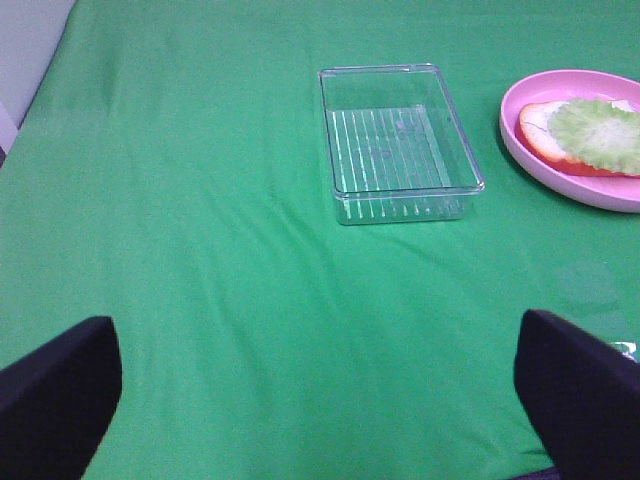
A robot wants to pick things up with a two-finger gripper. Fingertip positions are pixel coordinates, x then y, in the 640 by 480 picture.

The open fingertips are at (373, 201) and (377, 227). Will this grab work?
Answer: No

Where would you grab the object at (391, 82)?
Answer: [[424, 142], [472, 138]]

